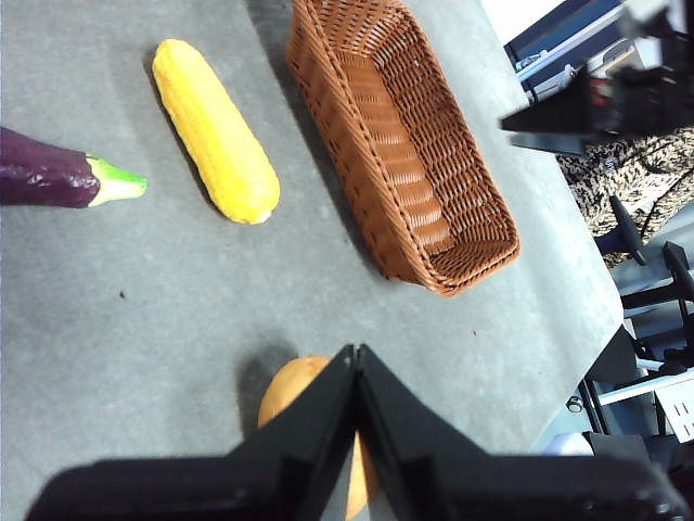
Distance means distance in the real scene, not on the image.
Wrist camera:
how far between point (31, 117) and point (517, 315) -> Approx. 19.9 inches
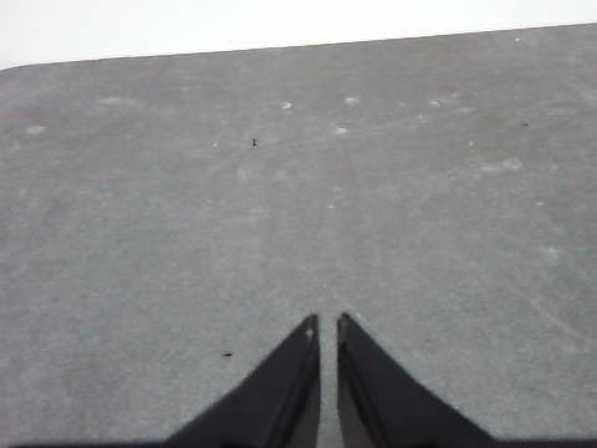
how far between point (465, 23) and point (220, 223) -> Approx. 18.9 inches
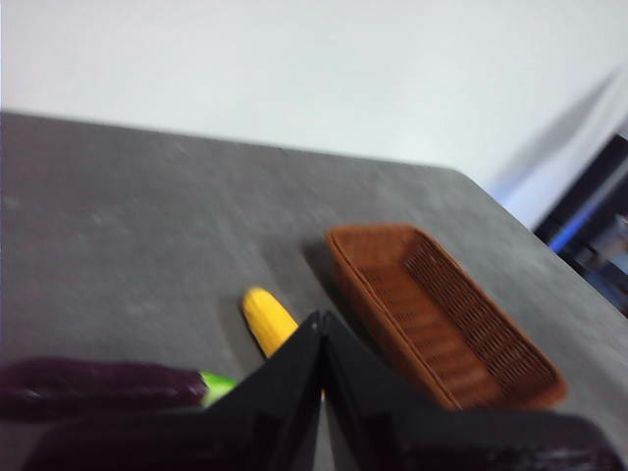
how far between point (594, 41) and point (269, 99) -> Approx. 32.5 inches
